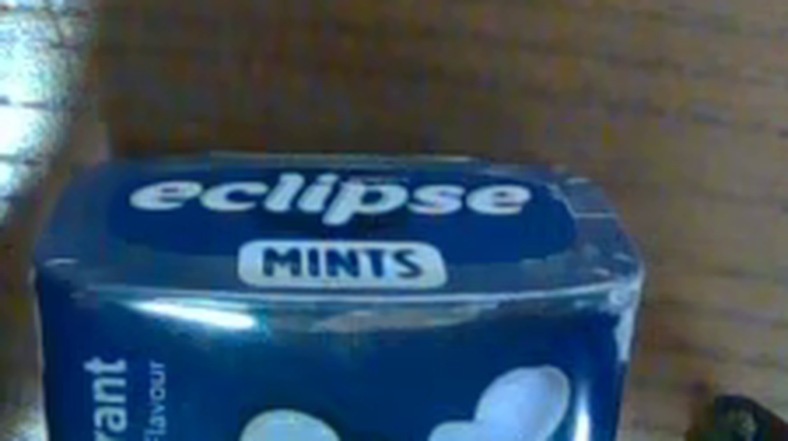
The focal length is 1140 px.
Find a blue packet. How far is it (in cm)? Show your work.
Position in the image: (341, 323)
Endpoints: (50, 434), (614, 434)
Size in pixels = 614 - 50 = 564 px
Physical size ~ 3.6 cm
Distance from the camera = focal length * physical size / size in pixels = 1140 * 3.6 / 564 = 7.3 cm
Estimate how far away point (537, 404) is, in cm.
7.0
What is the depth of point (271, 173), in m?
0.084
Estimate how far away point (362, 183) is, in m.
0.081
